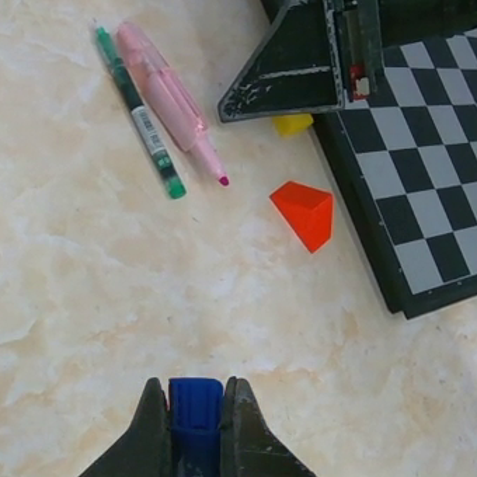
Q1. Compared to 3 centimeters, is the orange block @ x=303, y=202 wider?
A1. Yes

